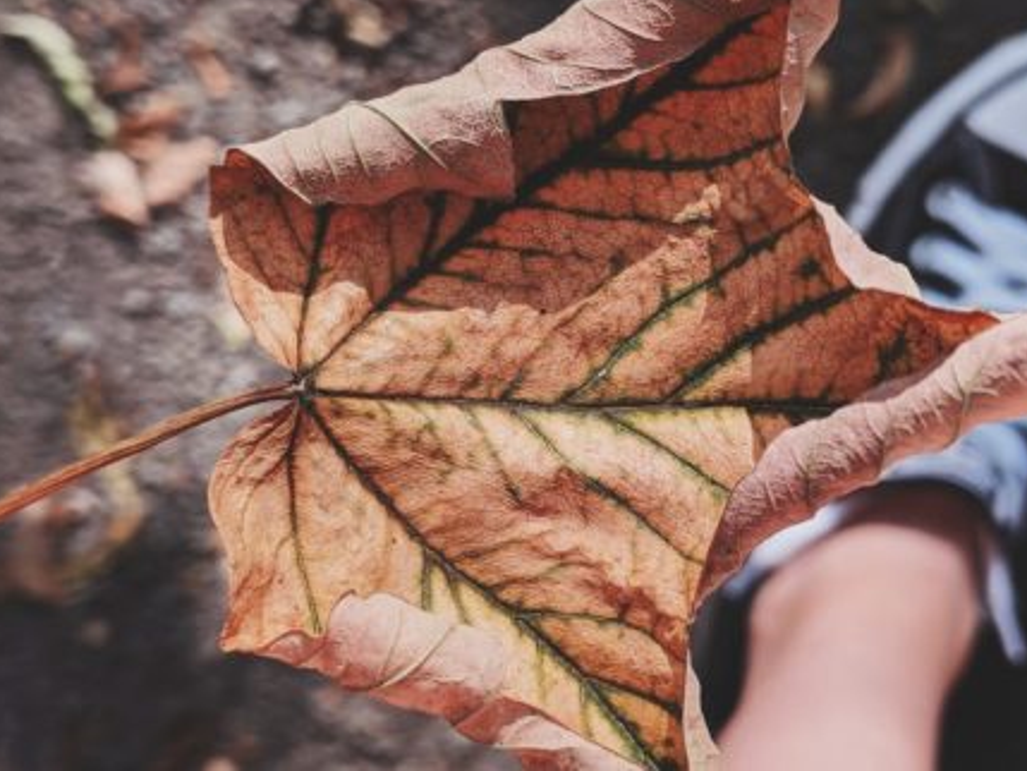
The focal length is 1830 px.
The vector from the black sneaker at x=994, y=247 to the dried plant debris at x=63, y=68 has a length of 335 mm.
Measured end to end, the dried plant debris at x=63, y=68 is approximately 51 mm.
